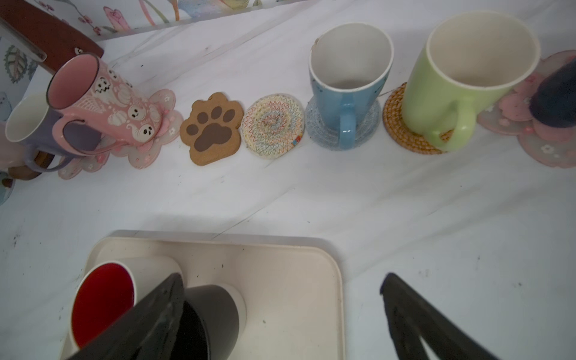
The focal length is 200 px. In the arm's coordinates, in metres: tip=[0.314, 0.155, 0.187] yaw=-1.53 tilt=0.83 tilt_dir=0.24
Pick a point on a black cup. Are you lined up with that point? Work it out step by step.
Black cup: at (214, 311)
Where the gripper would land, going straight down: (308, 261)
Gap right in the image ≈ -0.081 m
Gap up in the image ≈ -0.036 m
Image right, in the arm's axes = (cos(yaw), sin(yaw)) = (cos(-1.53), sin(-1.53)) = (0.041, -0.999)
Image up, in the arm's axes = (-sin(yaw), cos(yaw)) = (0.999, 0.041)
Move = gap right × image right + gap up × image up = -0.081 × (0.041, -0.999) + (-0.036) × (0.999, 0.041) = (-0.039, 0.079) m
New position = tip + move = (0.314, 0.155) + (-0.039, 0.079) = (0.275, 0.234) m
Distance to move = √((-0.039)² + 0.079²) = 0.088 m
Lined up (within 0.02 m)? 0.088 ≥ 0.02, so no
